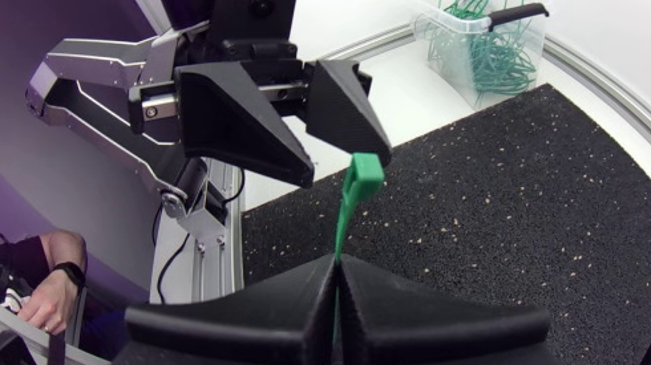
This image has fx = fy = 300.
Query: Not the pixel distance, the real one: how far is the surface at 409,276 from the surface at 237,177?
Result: The vector from the surface at 409,276 to the surface at 237,177 has a length of 36.5 cm.
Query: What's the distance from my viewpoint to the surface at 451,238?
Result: From the lens, the surface at 451,238 is about 32.8 cm away.
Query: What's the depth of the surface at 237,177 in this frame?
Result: The distance between the lens and the surface at 237,177 is 54.9 cm.
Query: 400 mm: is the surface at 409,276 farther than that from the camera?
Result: No.
